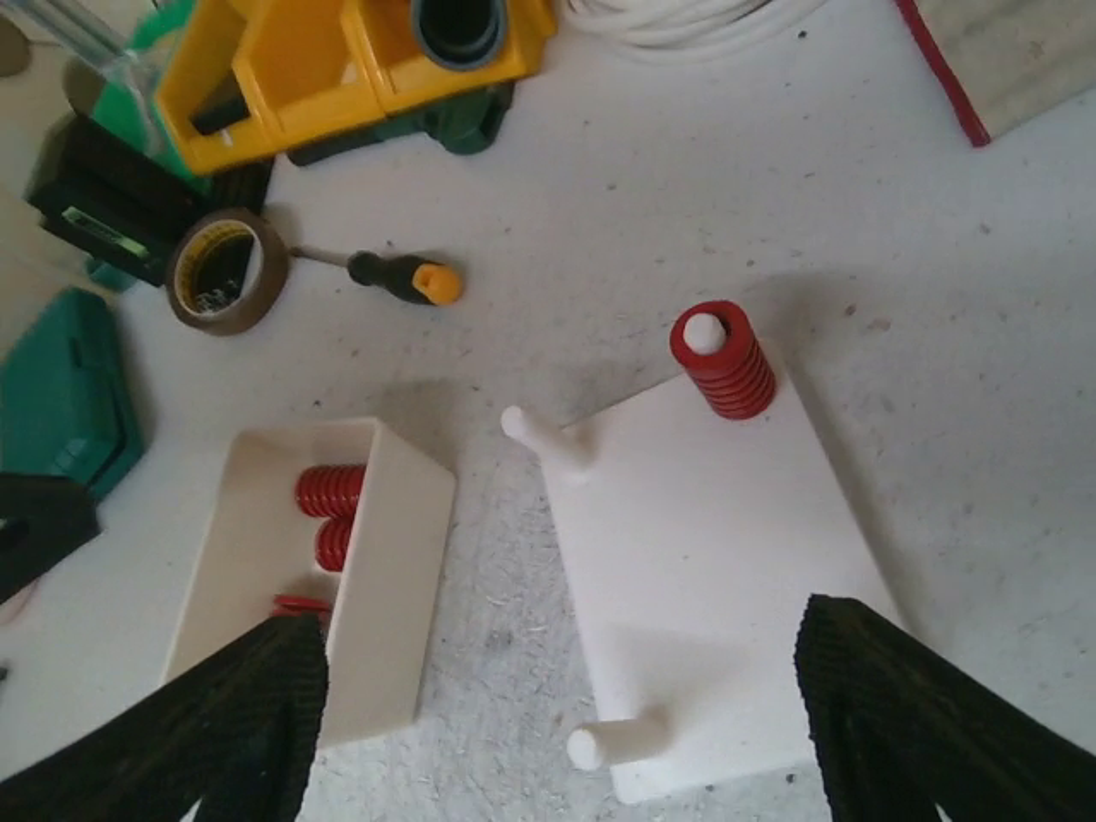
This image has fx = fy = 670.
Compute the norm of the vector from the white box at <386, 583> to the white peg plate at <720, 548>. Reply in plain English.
~14.9 cm
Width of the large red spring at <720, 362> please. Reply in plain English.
Looks like 2.8 cm.
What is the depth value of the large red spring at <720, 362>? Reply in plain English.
It's about 24.2 cm away.
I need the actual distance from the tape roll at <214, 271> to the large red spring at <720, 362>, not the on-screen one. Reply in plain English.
roughly 45.2 cm
